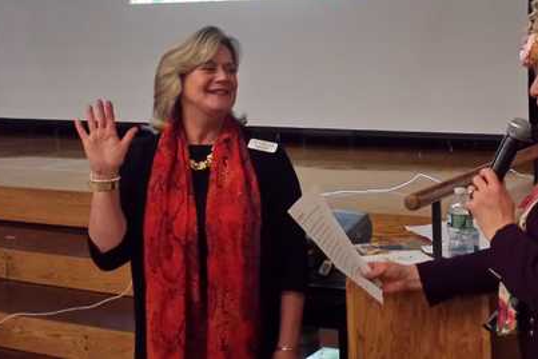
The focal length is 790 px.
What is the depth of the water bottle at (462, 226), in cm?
176.7
